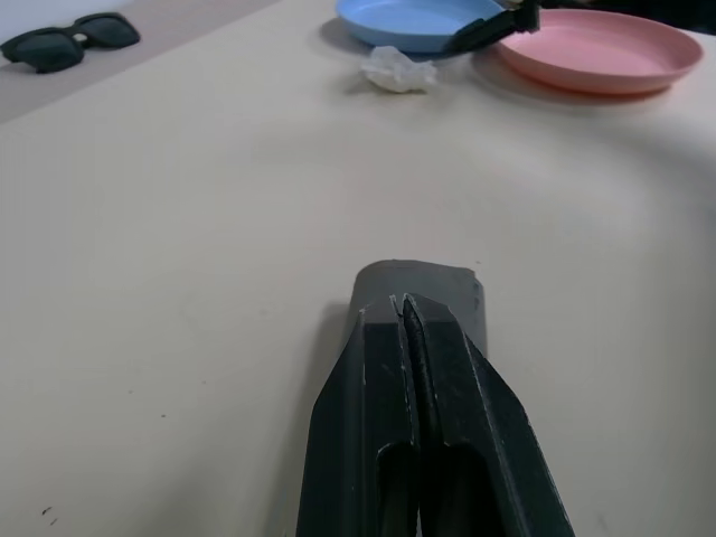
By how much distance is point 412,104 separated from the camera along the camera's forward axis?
14.17 inches

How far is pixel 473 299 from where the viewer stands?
0.176 metres

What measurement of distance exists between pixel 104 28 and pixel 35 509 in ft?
1.692

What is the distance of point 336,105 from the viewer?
36.1cm

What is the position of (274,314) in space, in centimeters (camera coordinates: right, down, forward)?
(-3.9, 2.1, 20.6)

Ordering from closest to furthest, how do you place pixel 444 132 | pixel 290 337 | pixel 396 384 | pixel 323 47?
pixel 396 384, pixel 290 337, pixel 444 132, pixel 323 47

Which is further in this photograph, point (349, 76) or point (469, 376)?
point (349, 76)

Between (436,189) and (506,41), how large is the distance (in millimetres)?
245

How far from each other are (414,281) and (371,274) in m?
0.018

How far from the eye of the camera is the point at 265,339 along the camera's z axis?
196 mm

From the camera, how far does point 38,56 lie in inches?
16.85

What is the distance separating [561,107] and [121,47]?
466mm

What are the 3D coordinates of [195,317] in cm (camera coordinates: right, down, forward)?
(-7.6, 2.2, 20.4)

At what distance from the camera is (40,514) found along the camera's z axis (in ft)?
0.475

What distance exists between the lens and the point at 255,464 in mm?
156

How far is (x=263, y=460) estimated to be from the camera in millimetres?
157

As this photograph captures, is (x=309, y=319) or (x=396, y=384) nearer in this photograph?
(x=396, y=384)

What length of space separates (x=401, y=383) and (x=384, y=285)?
120 millimetres

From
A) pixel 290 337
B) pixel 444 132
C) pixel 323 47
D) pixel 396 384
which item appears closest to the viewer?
pixel 396 384

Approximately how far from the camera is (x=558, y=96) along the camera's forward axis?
0.369 m

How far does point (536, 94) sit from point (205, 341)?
335 mm

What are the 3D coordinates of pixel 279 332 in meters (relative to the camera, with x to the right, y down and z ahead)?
(-0.036, 0.028, 0.198)
